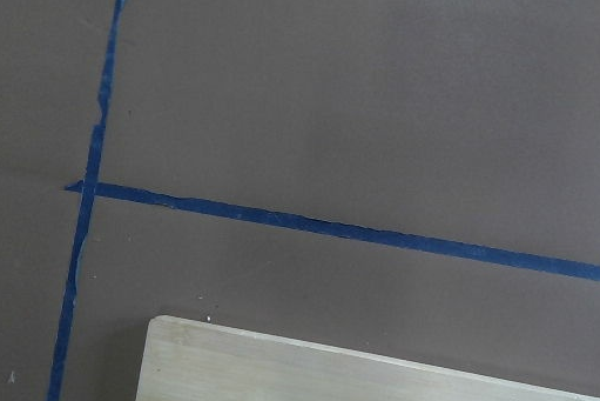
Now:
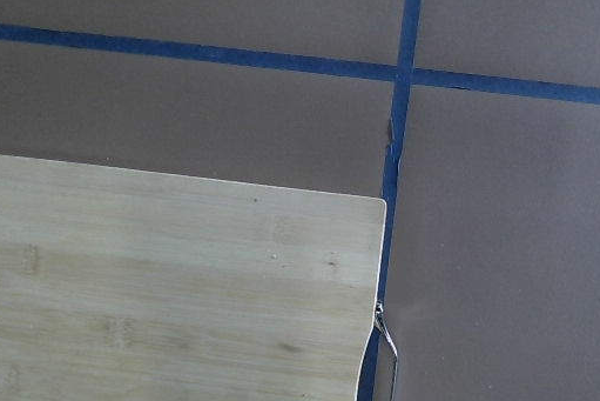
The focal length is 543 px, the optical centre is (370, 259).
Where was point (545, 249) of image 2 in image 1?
out of view
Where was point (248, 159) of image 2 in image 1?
[503, 354]
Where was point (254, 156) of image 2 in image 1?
[509, 352]
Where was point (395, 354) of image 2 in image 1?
out of view
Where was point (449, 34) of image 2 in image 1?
out of view
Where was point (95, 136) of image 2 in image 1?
[358, 322]
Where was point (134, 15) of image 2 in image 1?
[402, 212]
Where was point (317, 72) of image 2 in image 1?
[576, 276]
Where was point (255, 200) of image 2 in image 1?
[515, 400]
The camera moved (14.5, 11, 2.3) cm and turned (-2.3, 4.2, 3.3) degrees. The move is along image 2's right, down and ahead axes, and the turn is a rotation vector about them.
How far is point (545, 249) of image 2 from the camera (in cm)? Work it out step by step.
Match in image 1: out of view, so can't triangulate
Depth ≈ 35.1 cm
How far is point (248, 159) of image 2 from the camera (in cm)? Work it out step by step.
Match in image 1: (503, 354)
Lens distortion: small
Corrected for the turn = (503, 354) rotated by (2.3, -4.2, -3.3) degrees = (465, 324)
Parallax in x = 465 − 248 = 217 px
Pixels from centre = 465 − 370 = 95 px
Depth = (focal length × move right − pixels from centre × move ahead) ÷ parallax = (543 × 14.5 − 95 × 2.3) ÷ 217 = (7873.5 − 218.5) ÷ 217 = 7655 ÷ 217 = 35.3 cm
